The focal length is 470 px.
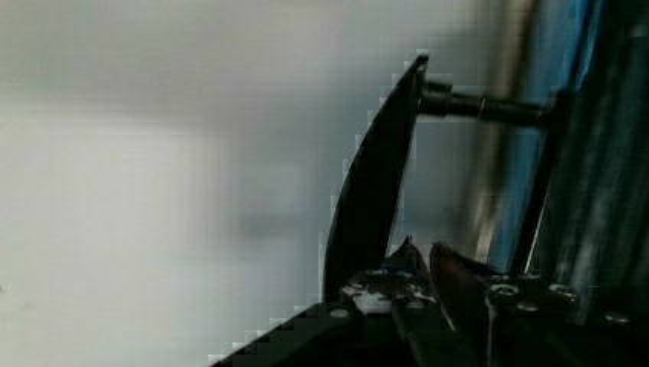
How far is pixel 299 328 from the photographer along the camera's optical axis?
11.0 cm

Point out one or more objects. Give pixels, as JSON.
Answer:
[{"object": "handle", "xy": [485, 106]}]

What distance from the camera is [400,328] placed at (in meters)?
0.103

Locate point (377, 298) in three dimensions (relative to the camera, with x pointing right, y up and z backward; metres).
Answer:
(0.012, -0.031, -0.121)

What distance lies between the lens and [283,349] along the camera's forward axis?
0.333 feet

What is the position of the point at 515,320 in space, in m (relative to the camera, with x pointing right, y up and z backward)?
(0.043, -0.034, -0.112)

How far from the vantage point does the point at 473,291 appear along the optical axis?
5.17 inches

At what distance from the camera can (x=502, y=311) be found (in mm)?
118

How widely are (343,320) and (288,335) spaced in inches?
0.55

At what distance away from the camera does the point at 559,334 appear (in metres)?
0.091

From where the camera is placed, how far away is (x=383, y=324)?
110mm

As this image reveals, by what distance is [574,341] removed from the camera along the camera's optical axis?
0.086 metres
